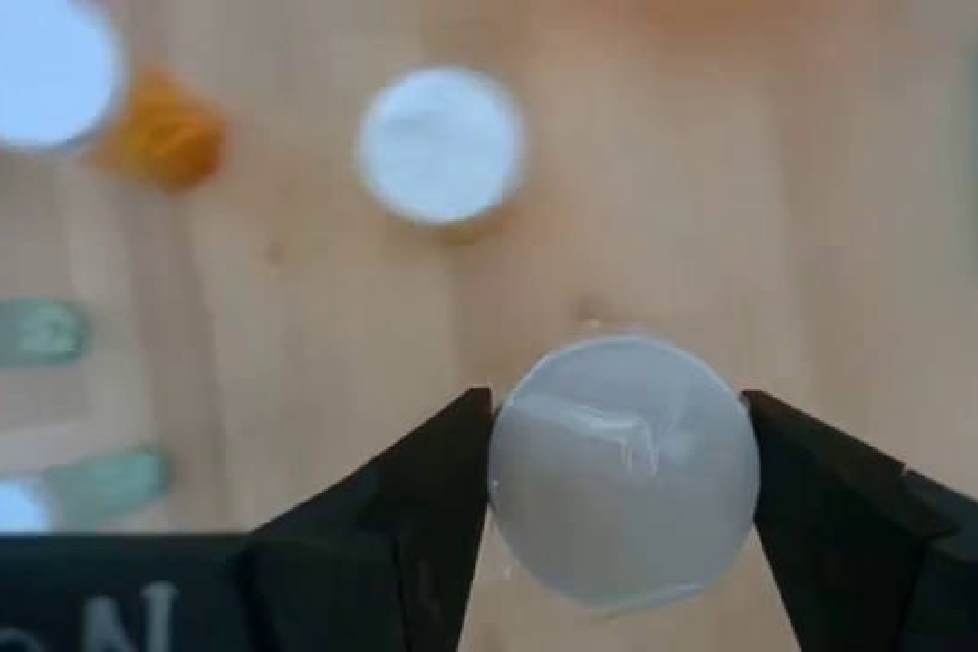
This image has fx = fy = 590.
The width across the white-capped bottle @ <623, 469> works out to 43mm.
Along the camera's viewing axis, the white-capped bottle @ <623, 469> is 92mm out.
